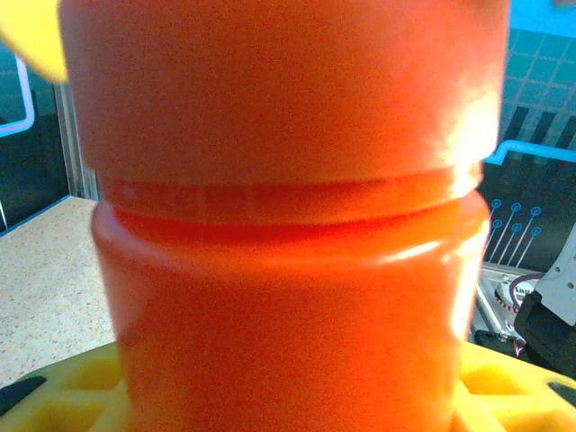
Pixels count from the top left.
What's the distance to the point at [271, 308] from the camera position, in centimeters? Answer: 4.4
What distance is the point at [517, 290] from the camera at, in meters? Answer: 0.551
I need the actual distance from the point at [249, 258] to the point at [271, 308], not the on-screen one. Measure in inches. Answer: 0.3
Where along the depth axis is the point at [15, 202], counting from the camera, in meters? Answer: 0.591
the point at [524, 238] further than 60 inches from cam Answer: No.
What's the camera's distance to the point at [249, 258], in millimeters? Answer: 44
